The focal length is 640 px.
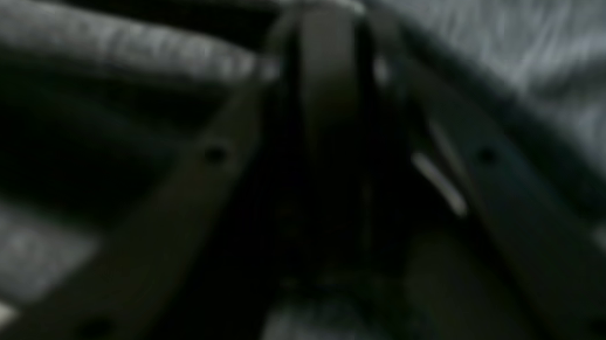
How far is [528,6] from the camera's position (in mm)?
171

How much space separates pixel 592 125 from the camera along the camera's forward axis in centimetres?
15.8

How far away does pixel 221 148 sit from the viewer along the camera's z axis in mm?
88

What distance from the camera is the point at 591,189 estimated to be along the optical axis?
0.500 ft

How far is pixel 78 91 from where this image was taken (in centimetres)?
16.9

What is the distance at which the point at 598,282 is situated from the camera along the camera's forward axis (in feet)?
0.203

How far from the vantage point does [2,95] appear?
17.4 cm

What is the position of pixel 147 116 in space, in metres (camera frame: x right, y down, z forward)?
(-0.038, -0.014, 0.165)

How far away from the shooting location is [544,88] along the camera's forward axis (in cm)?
16.0

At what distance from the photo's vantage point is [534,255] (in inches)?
2.59
